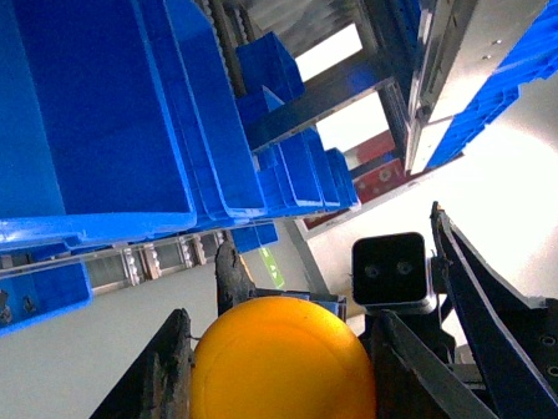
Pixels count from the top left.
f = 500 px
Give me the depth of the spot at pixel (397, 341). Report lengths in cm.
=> 8.7 cm
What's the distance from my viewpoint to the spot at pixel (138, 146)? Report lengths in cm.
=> 57.4 cm
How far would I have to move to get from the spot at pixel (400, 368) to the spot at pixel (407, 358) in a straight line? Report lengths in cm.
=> 0.3 cm
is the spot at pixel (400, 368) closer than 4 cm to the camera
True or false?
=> false
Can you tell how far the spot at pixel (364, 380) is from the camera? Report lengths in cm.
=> 9.0 cm
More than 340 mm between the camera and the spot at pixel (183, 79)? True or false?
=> true
